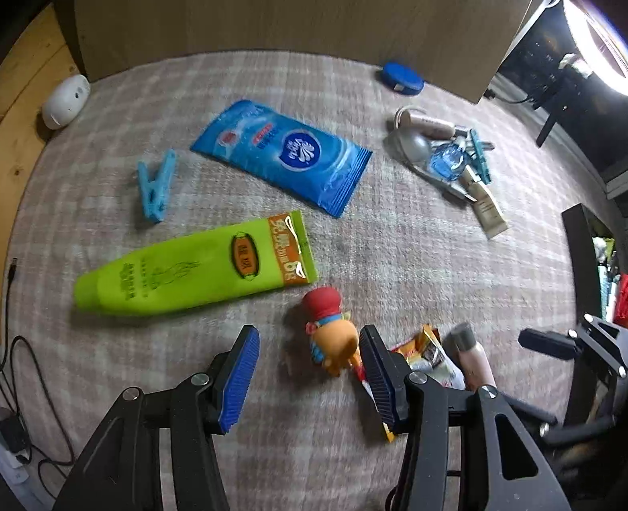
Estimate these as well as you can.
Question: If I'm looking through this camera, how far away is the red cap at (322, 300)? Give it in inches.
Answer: 5in from the camera.

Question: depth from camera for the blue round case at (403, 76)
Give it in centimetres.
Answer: Maybe 20cm.

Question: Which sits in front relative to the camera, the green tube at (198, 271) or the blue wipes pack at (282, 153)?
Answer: The green tube is closer to the camera.

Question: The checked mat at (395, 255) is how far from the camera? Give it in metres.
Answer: Roughly 0.15m from the viewpoint.

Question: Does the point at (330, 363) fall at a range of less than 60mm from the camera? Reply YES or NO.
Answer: NO

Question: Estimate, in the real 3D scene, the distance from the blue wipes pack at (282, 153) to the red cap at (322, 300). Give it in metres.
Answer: Roughly 0.10m.

